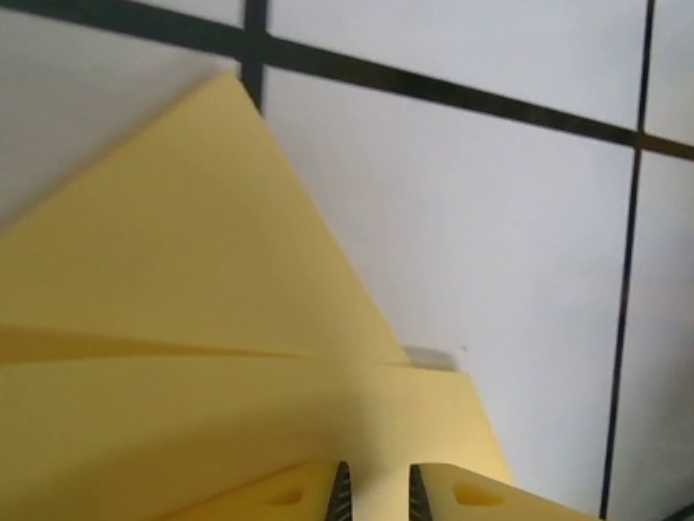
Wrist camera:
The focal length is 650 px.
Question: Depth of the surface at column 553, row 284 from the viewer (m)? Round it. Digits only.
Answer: 0.13

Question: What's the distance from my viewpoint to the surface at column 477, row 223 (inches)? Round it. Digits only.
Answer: 4

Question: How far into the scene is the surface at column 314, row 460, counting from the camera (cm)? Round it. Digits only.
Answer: 9

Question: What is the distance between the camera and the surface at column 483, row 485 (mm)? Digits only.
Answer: 82

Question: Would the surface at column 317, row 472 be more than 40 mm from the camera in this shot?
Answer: Yes.

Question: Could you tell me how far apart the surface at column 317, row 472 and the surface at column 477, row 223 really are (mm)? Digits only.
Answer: 51

